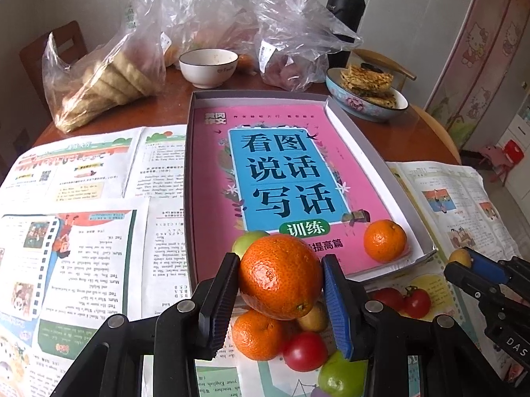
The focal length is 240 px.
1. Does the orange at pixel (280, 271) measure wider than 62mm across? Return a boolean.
False
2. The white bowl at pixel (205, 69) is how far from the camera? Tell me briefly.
Somewhere near 360mm.
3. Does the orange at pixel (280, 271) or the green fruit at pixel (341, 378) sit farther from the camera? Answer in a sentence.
The green fruit, it's more distant.
